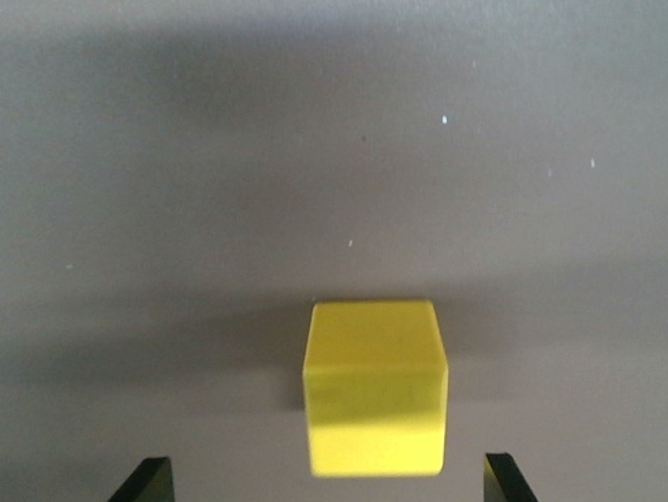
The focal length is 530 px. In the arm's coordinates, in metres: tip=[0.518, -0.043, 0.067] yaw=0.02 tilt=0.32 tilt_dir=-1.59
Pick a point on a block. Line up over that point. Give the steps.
Block: pixel (374, 389)
Going straight down, the gripper lands at: (333, 409)
Error right in the picture: about 0.015 m
Error up in the picture: about 0.009 m
Picture right, in the arm's axes = (cos(yaw), sin(yaw)) = (cos(0.02), sin(0.02)) = (1.000, 0.020)
Picture up, in the arm's axes = (-sin(yaw), cos(yaw)) = (-0.020, 1.000)
Move = error right * picture right + error up * picture up = 0.015 * (1.000, 0.020) + 0.009 * (-0.020, 1.000) = (0.015, 0.009) m
Target = tip + move = (0.518, -0.043) + (0.015, 0.009) = (0.533, -0.034) m
Distance to move = sqrt(0.015^2 + 0.009^2) = 0.017 m
Lined up already (within 0.02 m)? 0.017 < 0.02, so yes
